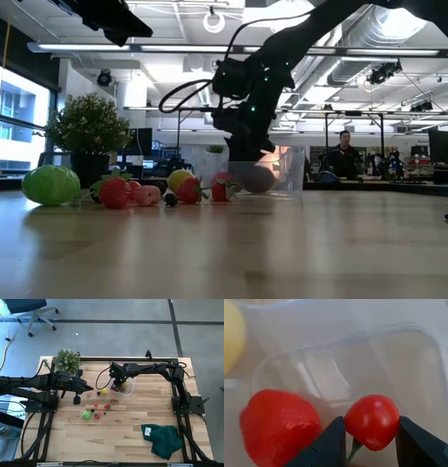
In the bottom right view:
Tell me if the small red cherry tomato seen at (371,422) is wider than 0.04 m. Write 1 for yes and 0 for no.
0
